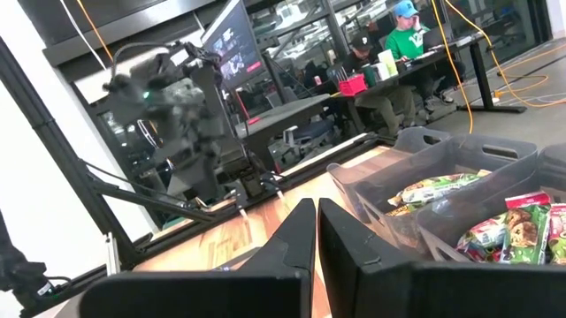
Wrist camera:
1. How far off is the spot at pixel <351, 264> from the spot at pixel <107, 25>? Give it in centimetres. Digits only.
408.7
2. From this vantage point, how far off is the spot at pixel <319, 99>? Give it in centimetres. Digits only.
128.1
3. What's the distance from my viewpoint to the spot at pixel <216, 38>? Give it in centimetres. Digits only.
143.5
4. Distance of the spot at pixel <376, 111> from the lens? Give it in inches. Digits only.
124.5
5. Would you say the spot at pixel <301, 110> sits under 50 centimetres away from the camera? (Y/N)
N.
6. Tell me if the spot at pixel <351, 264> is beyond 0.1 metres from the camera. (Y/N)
N.
